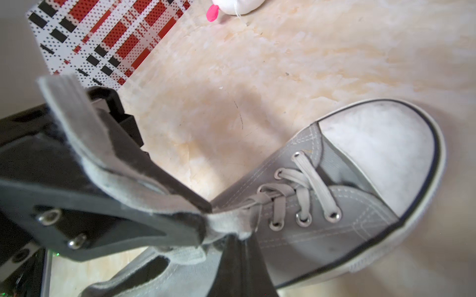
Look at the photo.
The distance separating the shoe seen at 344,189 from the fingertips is 2.6 in.
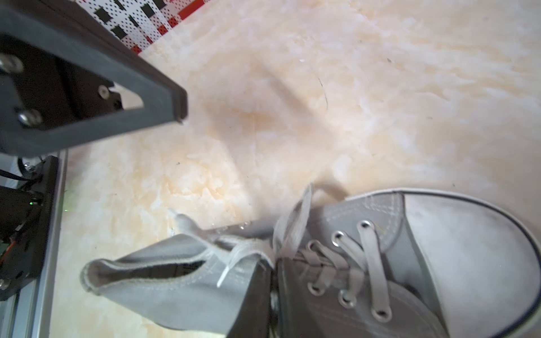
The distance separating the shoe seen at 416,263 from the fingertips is 3.0 in.
